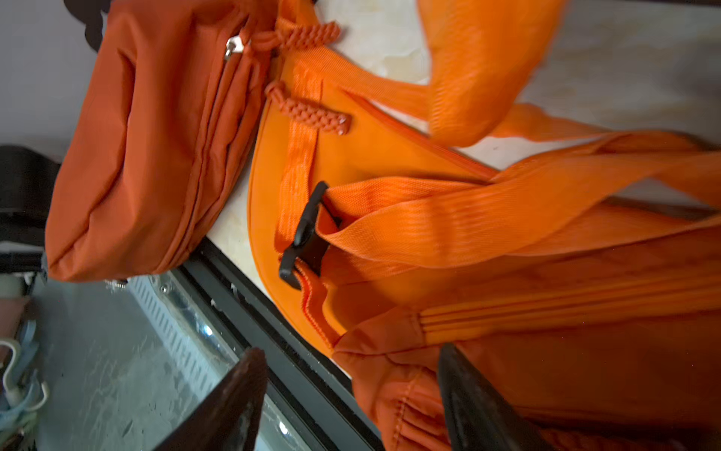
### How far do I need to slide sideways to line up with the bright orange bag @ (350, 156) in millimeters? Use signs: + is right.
-3

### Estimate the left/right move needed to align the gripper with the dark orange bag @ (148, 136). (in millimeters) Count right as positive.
-156

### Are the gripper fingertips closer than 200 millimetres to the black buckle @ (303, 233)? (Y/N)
Y

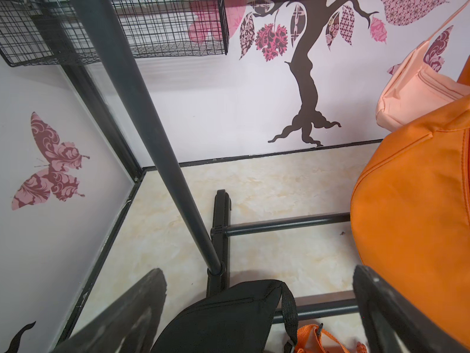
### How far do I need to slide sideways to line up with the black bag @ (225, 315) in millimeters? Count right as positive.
-47

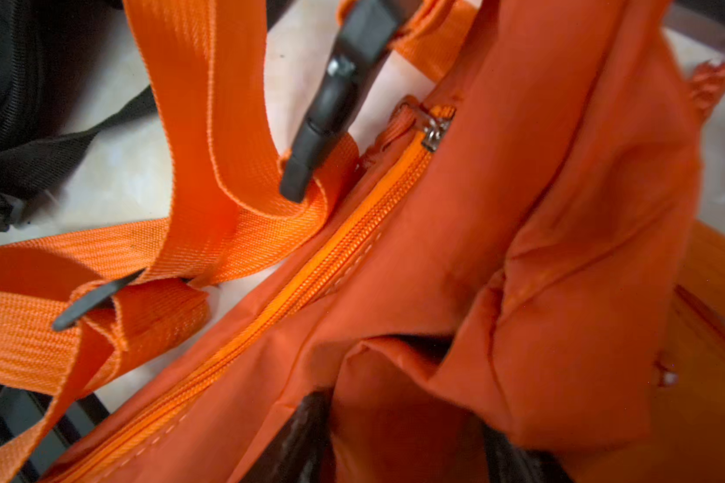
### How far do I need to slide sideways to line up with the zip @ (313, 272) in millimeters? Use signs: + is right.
-38

